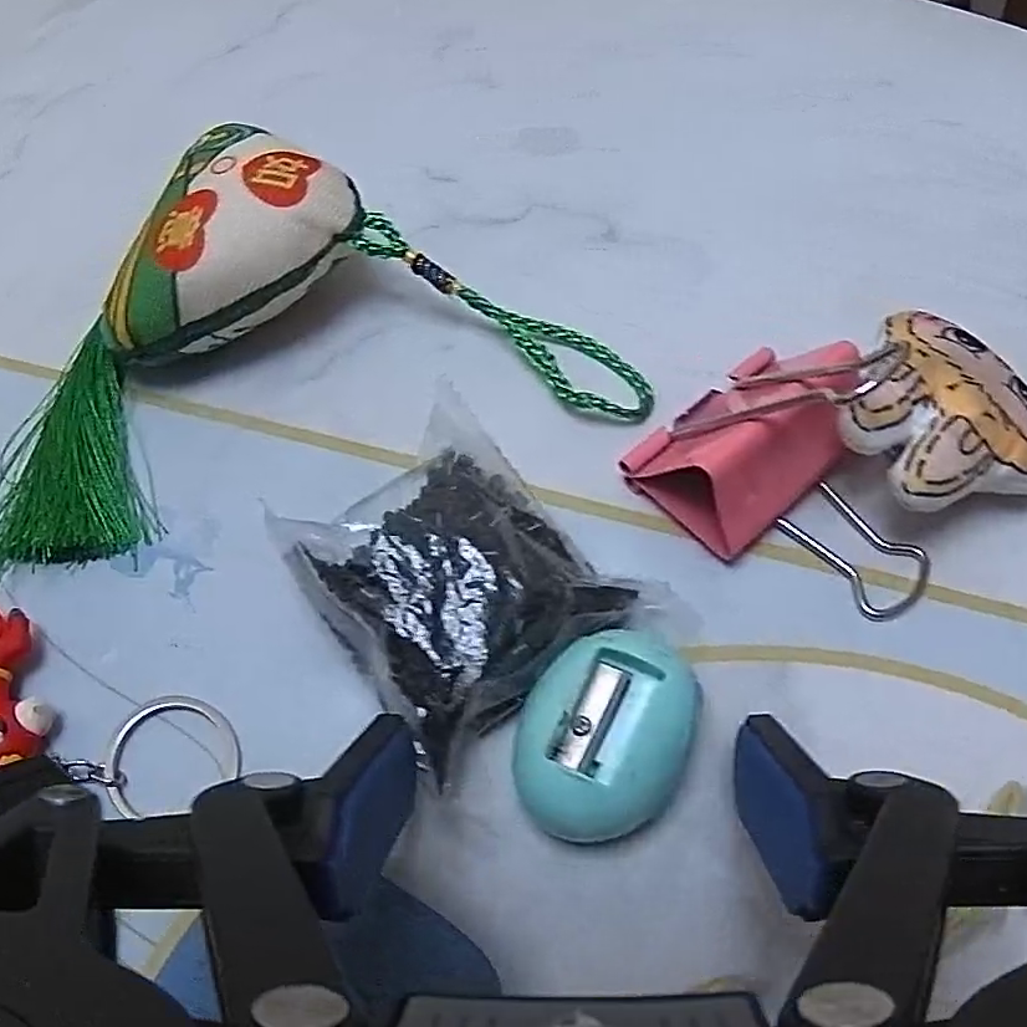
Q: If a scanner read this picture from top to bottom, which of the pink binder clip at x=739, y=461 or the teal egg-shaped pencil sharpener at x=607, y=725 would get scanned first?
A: the pink binder clip
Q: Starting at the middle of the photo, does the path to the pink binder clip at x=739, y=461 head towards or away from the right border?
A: towards
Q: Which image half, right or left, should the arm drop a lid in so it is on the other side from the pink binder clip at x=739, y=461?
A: left
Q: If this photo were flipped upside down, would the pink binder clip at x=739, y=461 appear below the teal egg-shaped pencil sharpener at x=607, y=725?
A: yes
